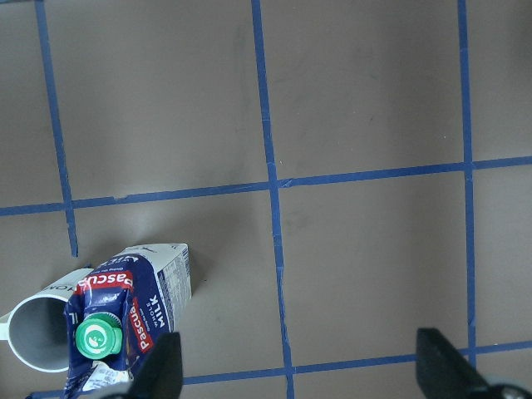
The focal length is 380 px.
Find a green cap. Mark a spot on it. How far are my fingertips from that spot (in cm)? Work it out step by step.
Where the fingertips would meet: pixel (296, 341), depth: about 16.0 cm
Green cap: pixel (98, 334), depth: about 28.3 cm
Forward = object depth - fingertip depth = 28.3 - 16.0 = 12.3 cm
Right of the fingertips: about -13.8 cm
Down from the fingertips: about 4.1 cm
Distance = sqrt(forward^2 + right^2 + down^2) = sqrt(12.3^2 + (-13.8)^2 + 4.1^2) = 18.9 cm
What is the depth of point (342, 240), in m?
0.474
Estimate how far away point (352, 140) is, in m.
0.459
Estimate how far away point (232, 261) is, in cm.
47.3
